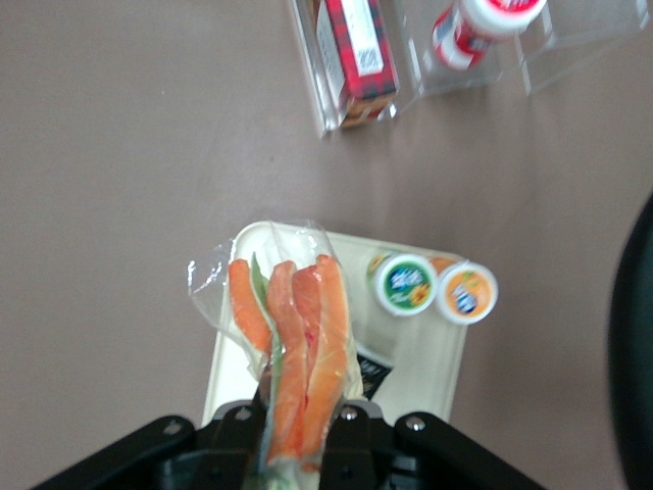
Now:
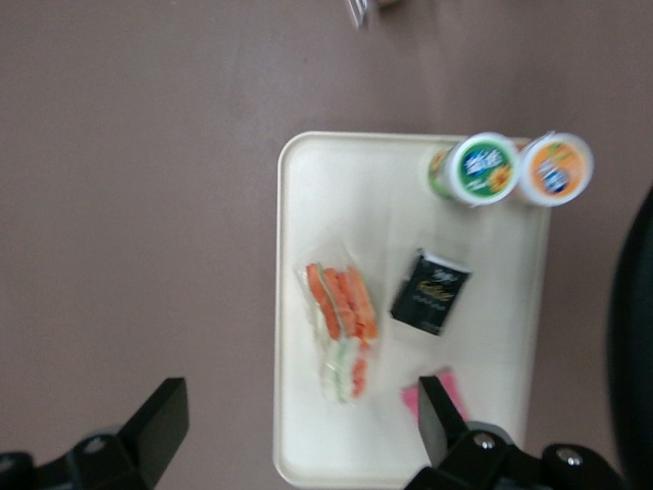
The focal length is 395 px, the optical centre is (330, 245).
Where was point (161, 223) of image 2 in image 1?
[115, 281]
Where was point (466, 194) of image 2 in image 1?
[389, 304]
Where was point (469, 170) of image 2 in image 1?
[394, 285]
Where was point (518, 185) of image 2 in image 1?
[435, 302]
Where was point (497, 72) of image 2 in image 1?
[436, 194]
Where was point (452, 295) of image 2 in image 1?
[374, 385]
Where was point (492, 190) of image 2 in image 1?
[412, 304]
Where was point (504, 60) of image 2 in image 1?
[443, 185]
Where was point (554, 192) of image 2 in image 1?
[465, 312]
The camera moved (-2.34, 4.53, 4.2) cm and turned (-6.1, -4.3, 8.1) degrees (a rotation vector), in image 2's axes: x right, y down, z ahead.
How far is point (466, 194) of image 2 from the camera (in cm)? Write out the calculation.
Same point in image 1: (389, 304)
Lens distortion: small
Without the rotation = (389, 304) rotated by (6.1, 4.3, -8.1) degrees = (424, 251)
Parallax in y = 251 - 194 = 57 px
Pixels from centre = 251 - 245 = 6 px
Depth = (focal length * move down - pixels from centre * move ahead) / parallax = (395 * 4.53 - 6 * 4.2) / 57 = (1789.35 - 25.2) / 57 = 1764.15 / 57 = 31.0 cm
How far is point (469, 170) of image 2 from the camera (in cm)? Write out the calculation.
Same point in image 1: (394, 285)
Lens distortion: small
Without the rotation = (394, 285) rotated by (6.1, 4.3, -8.1) degrees = (427, 232)
Parallax in y = 232 - 170 = 62 px
Pixels from centre = 232 - 245 = -13 px
Depth = (focal length * move down - pixels from centre * move ahead) / parallax = (395 * 4.53 - (-13) * 4.2) / 62 = (1789.35 - (-54.6)) / 62 = 1843.95 / 62 = 29.7 cm
